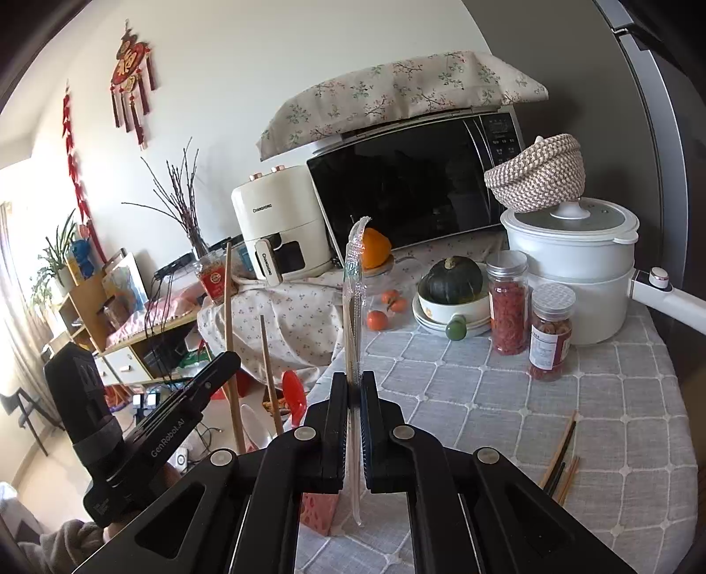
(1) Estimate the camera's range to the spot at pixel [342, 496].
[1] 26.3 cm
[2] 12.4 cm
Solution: 1
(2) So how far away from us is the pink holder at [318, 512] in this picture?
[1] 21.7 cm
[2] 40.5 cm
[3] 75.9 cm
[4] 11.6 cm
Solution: 1
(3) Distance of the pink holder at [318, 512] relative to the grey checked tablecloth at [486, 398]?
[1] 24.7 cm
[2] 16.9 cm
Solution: 1
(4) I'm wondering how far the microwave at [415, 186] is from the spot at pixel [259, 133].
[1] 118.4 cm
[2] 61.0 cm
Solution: 2
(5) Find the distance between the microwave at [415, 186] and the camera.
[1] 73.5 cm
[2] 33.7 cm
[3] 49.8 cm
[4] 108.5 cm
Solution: 3
